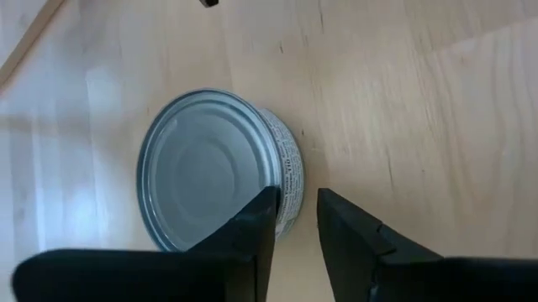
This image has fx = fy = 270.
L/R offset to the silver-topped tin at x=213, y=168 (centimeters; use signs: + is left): +4
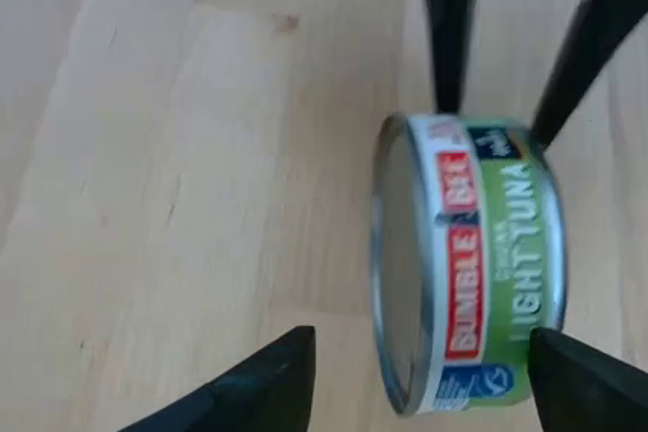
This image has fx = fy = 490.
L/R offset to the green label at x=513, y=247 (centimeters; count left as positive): -2
